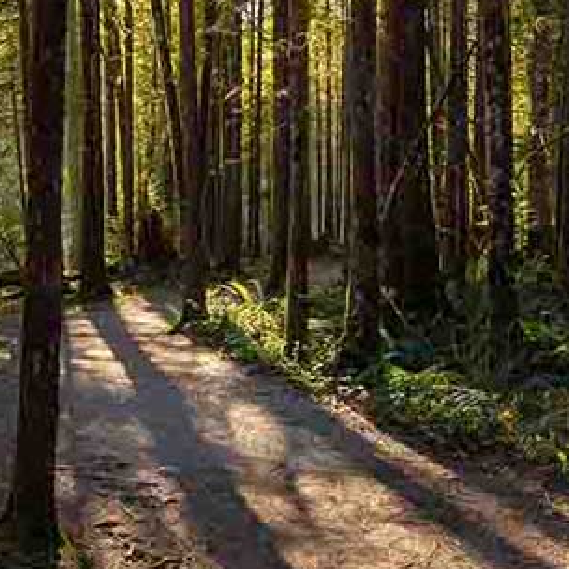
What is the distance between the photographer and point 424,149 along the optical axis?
45.7 ft

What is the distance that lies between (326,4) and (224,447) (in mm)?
18785

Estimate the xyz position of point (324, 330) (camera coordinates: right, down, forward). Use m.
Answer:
(0.52, 0.59, 14.82)

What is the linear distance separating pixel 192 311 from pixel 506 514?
976cm

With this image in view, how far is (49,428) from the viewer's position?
22.7ft

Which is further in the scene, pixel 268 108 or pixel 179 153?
pixel 268 108

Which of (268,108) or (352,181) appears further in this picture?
(268,108)

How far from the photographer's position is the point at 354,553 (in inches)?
292

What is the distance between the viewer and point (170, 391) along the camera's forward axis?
41.4 feet

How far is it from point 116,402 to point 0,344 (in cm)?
454

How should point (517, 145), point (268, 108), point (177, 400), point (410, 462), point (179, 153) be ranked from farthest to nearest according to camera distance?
1. point (268, 108)
2. point (517, 145)
3. point (179, 153)
4. point (177, 400)
5. point (410, 462)

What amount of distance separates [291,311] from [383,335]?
162 centimetres

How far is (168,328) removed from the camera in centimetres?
1778

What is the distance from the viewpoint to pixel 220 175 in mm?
28739

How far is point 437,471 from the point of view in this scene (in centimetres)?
922

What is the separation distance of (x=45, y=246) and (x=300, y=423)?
15.5ft

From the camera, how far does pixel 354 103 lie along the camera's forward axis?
12.1 meters

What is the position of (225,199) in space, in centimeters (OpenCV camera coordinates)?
(-143, -207, 2736)

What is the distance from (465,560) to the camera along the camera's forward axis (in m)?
7.19

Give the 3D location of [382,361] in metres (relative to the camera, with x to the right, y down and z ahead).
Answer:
(1.03, 0.82, 12.07)

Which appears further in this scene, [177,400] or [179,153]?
[179,153]

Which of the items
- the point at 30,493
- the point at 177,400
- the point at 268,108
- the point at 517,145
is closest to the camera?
the point at 30,493

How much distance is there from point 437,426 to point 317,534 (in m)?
2.62
